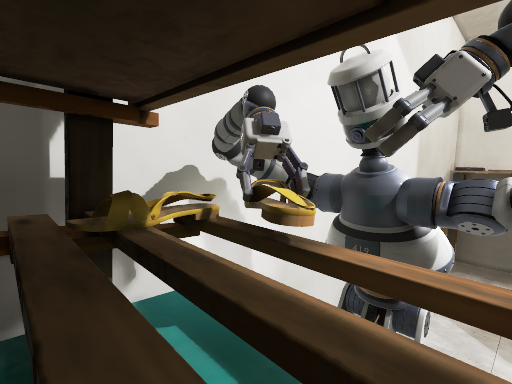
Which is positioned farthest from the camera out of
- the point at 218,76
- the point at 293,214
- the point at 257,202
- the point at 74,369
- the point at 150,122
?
the point at 150,122

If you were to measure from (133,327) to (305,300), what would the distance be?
4.20 inches

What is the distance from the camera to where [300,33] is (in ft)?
0.78

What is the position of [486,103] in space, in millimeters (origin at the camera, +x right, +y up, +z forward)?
(298, 115, 352)

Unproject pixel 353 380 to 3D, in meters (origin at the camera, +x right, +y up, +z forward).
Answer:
(0.042, -0.082, 0.118)

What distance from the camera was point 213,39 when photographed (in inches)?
10.10

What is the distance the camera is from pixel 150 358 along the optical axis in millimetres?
122

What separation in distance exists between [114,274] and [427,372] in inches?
32.90

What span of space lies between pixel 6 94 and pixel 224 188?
0.69 metres

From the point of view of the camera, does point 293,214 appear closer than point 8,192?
Yes

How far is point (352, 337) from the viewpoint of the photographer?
5.71 inches

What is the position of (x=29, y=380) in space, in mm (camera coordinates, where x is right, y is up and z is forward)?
(-255, -212, 306)

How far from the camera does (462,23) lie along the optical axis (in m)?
3.08

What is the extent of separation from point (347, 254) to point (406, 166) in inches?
95.54

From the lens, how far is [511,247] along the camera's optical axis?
324.5 centimetres

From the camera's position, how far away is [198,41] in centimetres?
26.2

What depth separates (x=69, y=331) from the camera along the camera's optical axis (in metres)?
0.14

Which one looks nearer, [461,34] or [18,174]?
[18,174]

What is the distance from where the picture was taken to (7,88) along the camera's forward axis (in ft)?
1.28

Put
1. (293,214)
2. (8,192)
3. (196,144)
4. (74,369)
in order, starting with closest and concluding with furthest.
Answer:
(74,369)
(293,214)
(8,192)
(196,144)

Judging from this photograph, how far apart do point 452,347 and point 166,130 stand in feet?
7.12

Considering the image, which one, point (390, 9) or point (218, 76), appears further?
point (218, 76)

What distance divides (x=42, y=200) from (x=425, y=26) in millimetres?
3049
